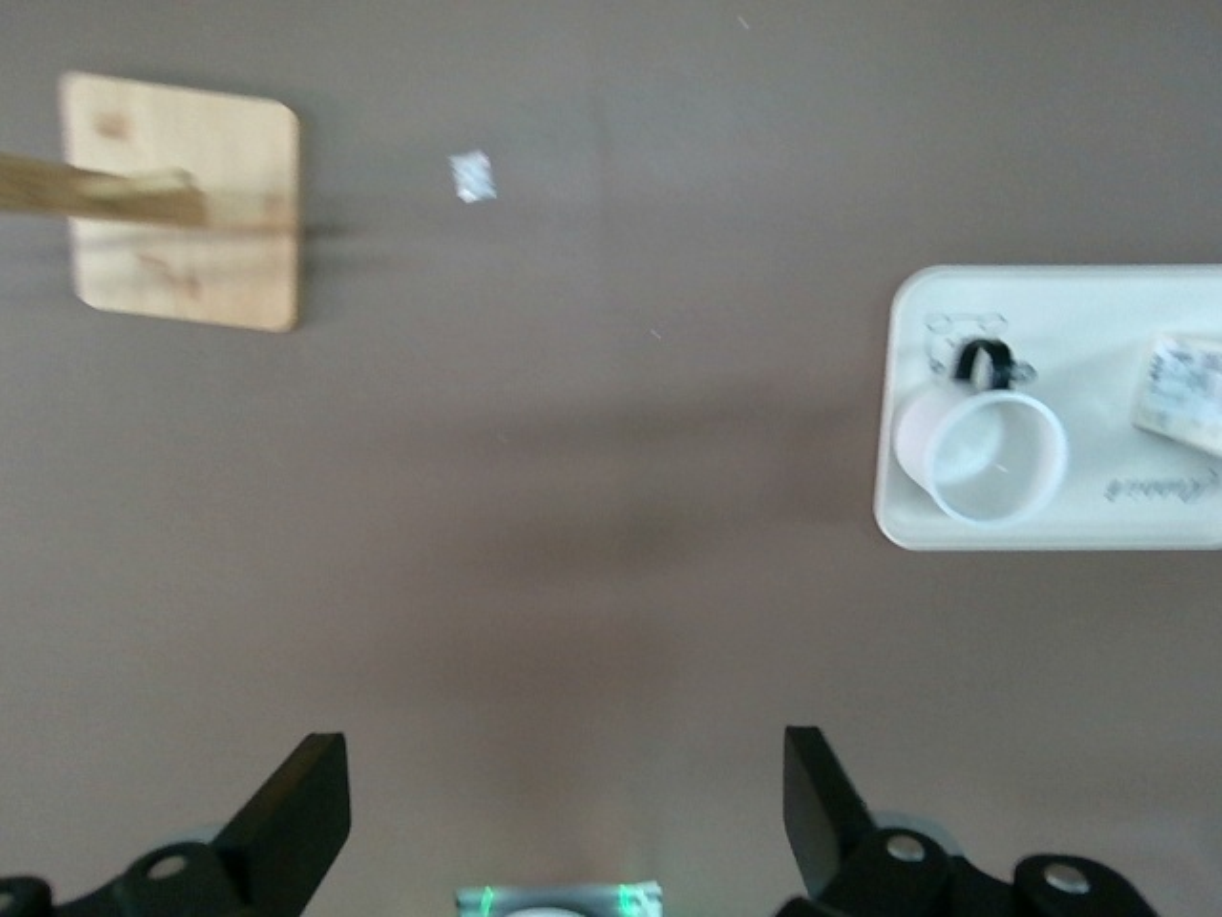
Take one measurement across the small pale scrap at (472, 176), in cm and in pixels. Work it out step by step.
True size: about 3.3 cm
Endpoints: (468, 154), (478, 201)
Apparent size = sqrt((478 - 468)^2 + (201 - 154)^2) = 48 px
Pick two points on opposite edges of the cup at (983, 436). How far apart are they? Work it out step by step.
True size: about 11.5 cm
Endpoints: (933, 387), (1048, 501)
Apparent size = sqrt((1048 - 933)^2 + (501 - 387)^2) = 162 px
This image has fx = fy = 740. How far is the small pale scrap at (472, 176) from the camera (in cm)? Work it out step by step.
Depth = focal length * true size / apparent size = 740 * 3.3 / 48 = 50.9 cm
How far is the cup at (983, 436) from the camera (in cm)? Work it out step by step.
Depth = focal length * true size / apparent size = 740 * 11.5 / 162 = 52.5 cm
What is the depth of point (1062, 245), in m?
0.537
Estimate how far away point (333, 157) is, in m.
0.531
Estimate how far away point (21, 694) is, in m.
0.650
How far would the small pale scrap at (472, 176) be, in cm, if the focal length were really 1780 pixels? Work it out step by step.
Depth = focal length * true size / apparent size = 1780 * 3.3 / 48 = 122.4 cm
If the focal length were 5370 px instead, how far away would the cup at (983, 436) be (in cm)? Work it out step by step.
Depth = focal length * true size / apparent size = 5370 * 11.5 / 162 = 381.2 cm
